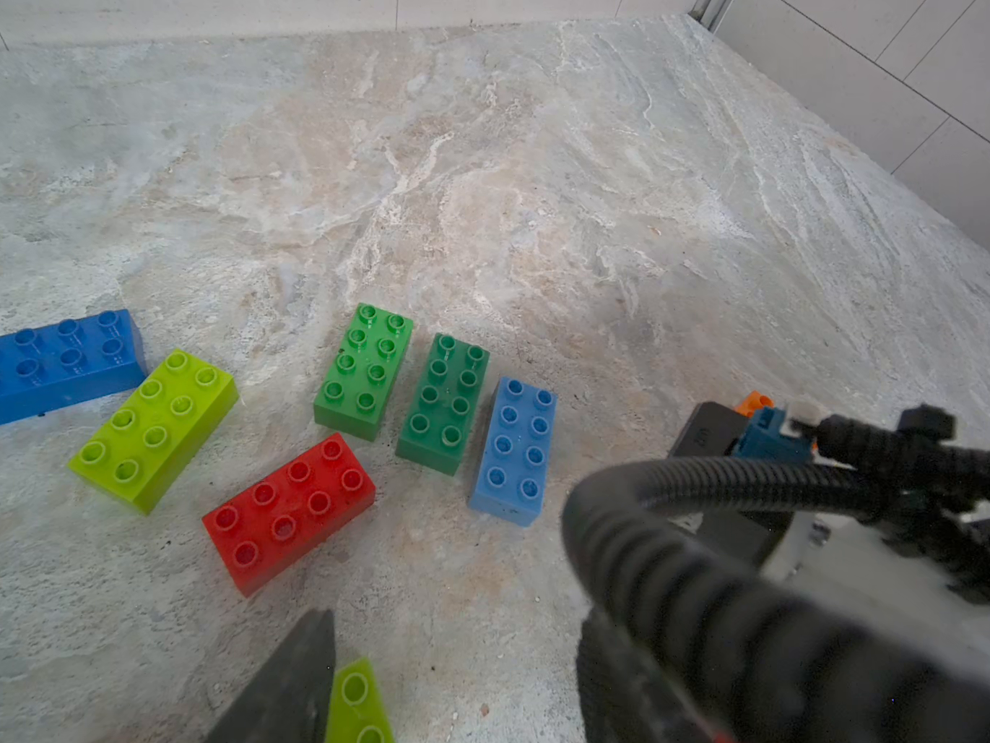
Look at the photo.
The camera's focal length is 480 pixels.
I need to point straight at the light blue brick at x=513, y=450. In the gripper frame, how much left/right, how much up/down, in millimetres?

Move the gripper 27 mm to the right and 56 mm down.

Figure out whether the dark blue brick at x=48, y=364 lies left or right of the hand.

Easy: left.

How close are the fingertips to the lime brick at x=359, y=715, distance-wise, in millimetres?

About 101 mm straight-line.

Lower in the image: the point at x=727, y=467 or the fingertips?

In the image, the fingertips appear lower than the point at x=727, y=467.

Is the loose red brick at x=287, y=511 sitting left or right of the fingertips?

Pretty sure it's left.

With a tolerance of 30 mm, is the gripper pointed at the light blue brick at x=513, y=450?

No

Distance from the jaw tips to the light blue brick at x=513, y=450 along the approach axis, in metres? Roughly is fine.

About 0.12 m along the axis.

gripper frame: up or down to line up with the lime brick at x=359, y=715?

To aim directly at the lime brick at x=359, y=715, the end effector must shift, in its own frame, down.

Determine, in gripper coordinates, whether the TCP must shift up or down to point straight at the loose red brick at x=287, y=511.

For pointing at the loose red brick at x=287, y=511, the required vertical shift in gripper coordinates is down.

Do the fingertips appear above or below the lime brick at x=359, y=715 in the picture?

In the picture, the fingertips are above the lime brick at x=359, y=715.

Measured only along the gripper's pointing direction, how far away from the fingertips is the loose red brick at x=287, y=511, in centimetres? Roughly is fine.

9 cm ahead.

